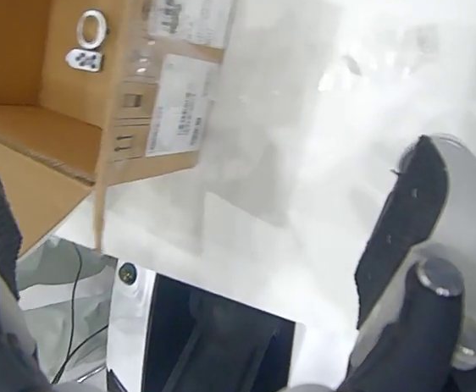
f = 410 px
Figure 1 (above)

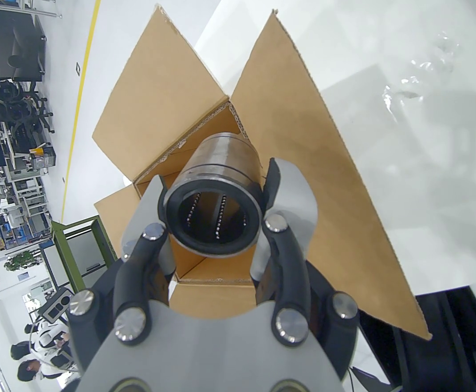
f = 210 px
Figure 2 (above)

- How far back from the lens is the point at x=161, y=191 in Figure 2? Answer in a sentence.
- Relative to the camera, the point at x=161, y=191 in Figure 2 sits at a depth of 10.4 cm.
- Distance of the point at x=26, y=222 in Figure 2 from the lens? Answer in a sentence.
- The range from the camera to the point at x=26, y=222 in Figure 2 is 381.4 cm.
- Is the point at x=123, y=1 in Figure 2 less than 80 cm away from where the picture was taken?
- no
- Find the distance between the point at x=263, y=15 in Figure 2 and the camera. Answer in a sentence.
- In camera coordinates, the point at x=263, y=15 in Figure 2 has a depth of 32.3 cm.
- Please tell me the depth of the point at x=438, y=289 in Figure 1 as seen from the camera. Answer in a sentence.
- The z-distance from the camera to the point at x=438, y=289 in Figure 1 is 7.9 cm.
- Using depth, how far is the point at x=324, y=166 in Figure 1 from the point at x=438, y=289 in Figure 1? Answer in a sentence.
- Measured point to point, the point at x=324, y=166 in Figure 1 and the point at x=438, y=289 in Figure 1 are 33.9 cm apart.
